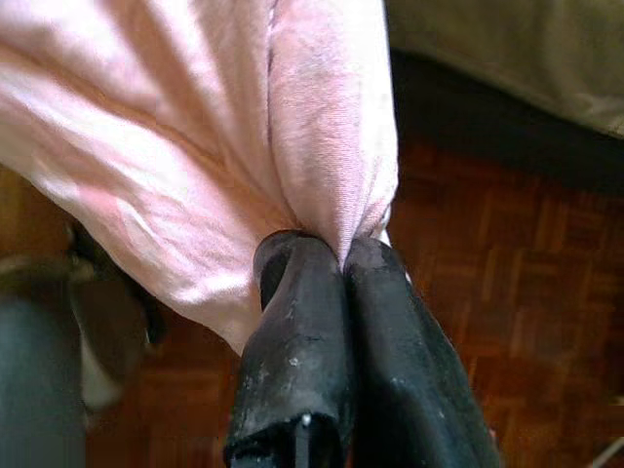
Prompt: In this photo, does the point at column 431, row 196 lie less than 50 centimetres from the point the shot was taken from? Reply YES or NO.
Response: NO

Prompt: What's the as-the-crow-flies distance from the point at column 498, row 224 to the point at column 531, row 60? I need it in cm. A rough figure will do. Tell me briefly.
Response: About 58 centimetres apart.

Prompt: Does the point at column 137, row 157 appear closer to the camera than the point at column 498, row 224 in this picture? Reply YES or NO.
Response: YES

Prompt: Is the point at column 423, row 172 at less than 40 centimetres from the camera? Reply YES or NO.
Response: NO

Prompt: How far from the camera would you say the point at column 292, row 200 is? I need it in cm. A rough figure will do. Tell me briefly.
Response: Maybe 8 centimetres.

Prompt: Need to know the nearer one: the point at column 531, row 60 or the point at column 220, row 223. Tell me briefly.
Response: Pretty sure it's the point at column 220, row 223.

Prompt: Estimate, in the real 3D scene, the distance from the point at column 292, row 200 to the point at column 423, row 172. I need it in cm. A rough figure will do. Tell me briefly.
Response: About 81 centimetres.

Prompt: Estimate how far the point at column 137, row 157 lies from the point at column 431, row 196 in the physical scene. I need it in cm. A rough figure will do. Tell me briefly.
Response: It's about 81 centimetres.

